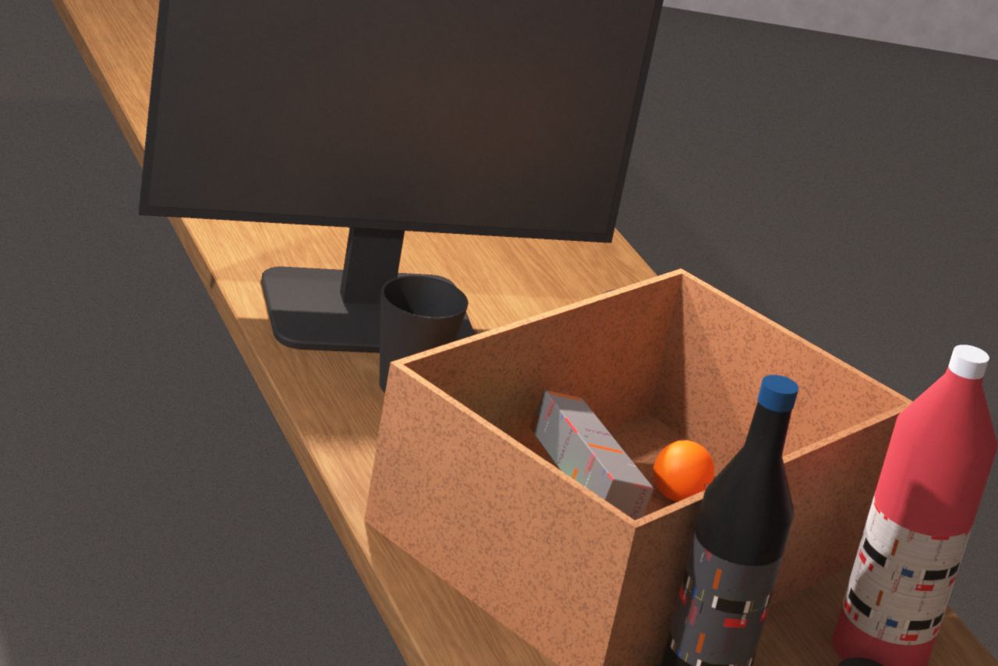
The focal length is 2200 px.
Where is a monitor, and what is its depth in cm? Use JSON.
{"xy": [392, 131], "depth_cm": 228.5}
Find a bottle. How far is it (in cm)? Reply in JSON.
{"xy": [920, 519], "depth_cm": 187.9}
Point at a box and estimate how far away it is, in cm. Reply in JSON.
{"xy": [589, 452], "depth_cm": 198.7}
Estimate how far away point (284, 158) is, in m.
2.276
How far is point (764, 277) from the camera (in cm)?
425.6
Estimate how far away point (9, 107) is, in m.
4.359
